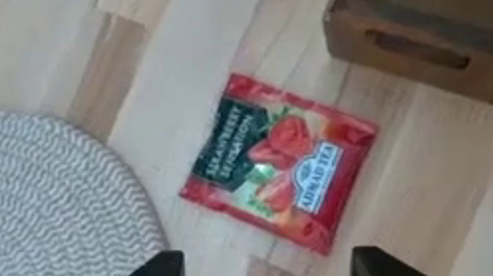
**open gripper how much for the red sachet located at 277,165 in inches? Digits only.**
2.8

